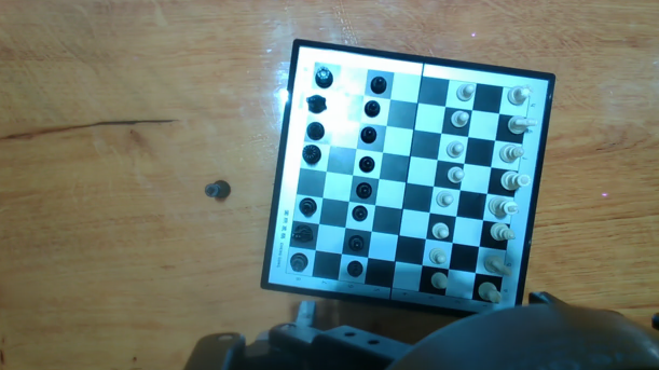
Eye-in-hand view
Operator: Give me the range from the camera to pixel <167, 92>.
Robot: Approx. 427 millimeters
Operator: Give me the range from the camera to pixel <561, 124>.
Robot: Approx. 422 millimeters
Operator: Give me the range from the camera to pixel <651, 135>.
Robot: Approx. 422 millimeters
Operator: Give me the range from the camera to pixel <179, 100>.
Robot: Approx. 426 millimeters
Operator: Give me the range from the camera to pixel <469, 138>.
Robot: Approx. 408 millimeters
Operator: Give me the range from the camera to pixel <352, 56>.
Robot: Approx. 410 millimeters
